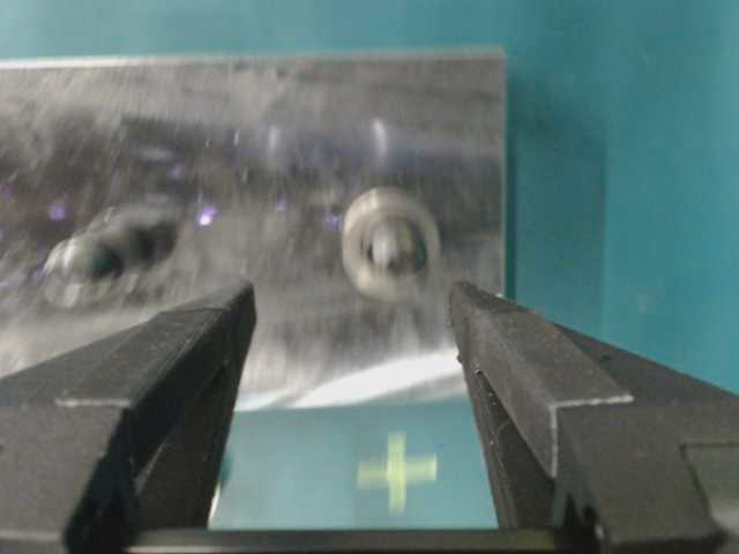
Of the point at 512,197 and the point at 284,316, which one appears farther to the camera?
the point at 512,197

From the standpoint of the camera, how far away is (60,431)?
8.3 centimetres

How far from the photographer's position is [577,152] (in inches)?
9.27

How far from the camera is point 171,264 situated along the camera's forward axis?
8.25 inches

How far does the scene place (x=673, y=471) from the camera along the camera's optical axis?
7.8 cm

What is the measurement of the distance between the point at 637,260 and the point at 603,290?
0.58 inches

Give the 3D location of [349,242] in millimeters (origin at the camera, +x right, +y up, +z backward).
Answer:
(-4, 11, -190)

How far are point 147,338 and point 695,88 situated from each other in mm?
194

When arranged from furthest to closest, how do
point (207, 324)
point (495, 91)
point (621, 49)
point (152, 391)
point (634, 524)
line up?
1. point (621, 49)
2. point (495, 91)
3. point (207, 324)
4. point (152, 391)
5. point (634, 524)

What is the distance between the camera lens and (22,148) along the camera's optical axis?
20.0cm

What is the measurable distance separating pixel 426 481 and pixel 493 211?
0.099 meters

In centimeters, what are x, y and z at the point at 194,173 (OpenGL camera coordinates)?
(-4.6, 3.1, -20.5)

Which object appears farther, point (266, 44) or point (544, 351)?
point (266, 44)

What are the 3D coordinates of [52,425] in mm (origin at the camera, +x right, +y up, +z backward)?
(-35, -15, -84)

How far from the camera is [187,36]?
222 mm

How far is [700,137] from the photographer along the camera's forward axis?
237mm

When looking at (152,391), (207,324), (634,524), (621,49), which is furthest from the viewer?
(621,49)

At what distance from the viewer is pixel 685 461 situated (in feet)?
0.258

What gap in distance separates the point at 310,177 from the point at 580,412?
0.431 feet

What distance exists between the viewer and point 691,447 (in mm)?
80

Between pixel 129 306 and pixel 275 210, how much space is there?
0.049 metres

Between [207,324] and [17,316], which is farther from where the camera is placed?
[17,316]
